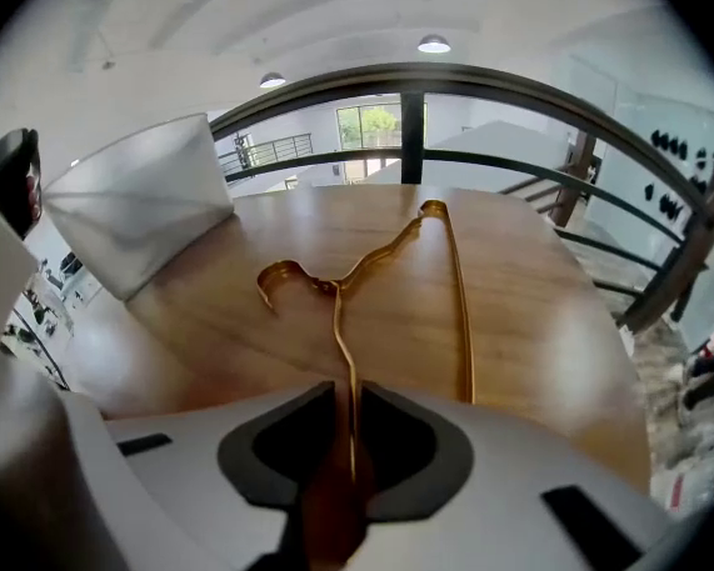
For the point at (306, 311) versus the point at (210, 263), the deeper object is the point at (210, 263).
The z-distance from the camera to the point at (404, 125) is 39.7 cm.
Between the point at (224, 317) and the point at (304, 374), the one that lies farther from the camera is the point at (224, 317).
For the point at (427, 312) versus the point at (174, 299), closer to the camera is the point at (427, 312).
